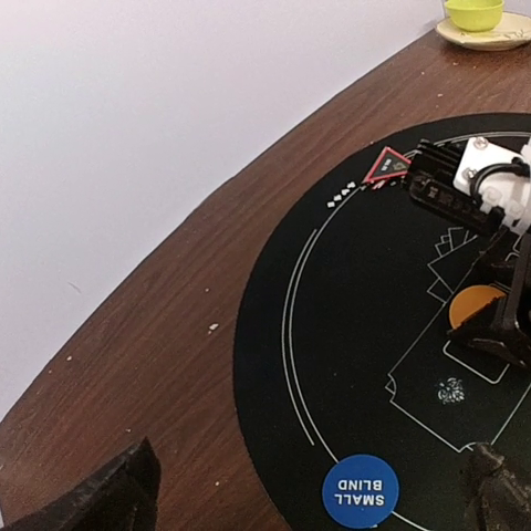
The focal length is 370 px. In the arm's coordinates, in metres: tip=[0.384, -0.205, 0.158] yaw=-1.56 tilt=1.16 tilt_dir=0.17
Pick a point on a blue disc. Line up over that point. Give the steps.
Blue disc: at (361, 486)
Spot straight below the gripper: (388, 506)
Offset right in the picture ≈ -0.017 m
Offset up in the picture ≈ 0.015 m
Picture right, in the arm's axes = (cos(yaw), sin(yaw)) = (cos(-1.56), sin(-1.56)) = (0.011, -1.000)
Picture up, in the arm's axes = (-sin(yaw), cos(yaw)) = (1.000, 0.011)
Move = offset right × picture right + offset up × picture up = -0.017 × (0.011, -1.000) + 0.015 × (1.000, 0.011) = (0.015, 0.017) m
Target = tip + move = (0.384, -0.205) + (0.015, 0.017) = (0.399, -0.188) m
Distance to move = √(0.015² + 0.017²) = 0.023 m
Lined up to begin with (within 0.02 m)? 0.023 ≥ 0.02, so no
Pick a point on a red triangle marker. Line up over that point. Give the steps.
Red triangle marker: at (391, 165)
Spot straight below the gripper: (388, 506)
Offset right in the picture ≈ 0.044 m
Offset up in the picture ≈ 0.307 m
Picture right, in the arm's axes = (cos(yaw), sin(yaw)) = (cos(-1.56), sin(-1.56)) = (0.011, -1.000)
Picture up, in the arm's axes = (-sin(yaw), cos(yaw)) = (1.000, 0.011)
Move = offset right × picture right + offset up × picture up = 0.044 × (0.011, -1.000) + 0.307 × (1.000, 0.011) = (0.307, -0.041) m
Target = tip + move = (0.384, -0.205) + (0.307, -0.041) = (0.691, -0.246) m
Distance to move = √(0.307² + (-0.041)²) = 0.310 m
Lined up to begin with (within 0.02 m)? 0.310 ≥ 0.02, so no
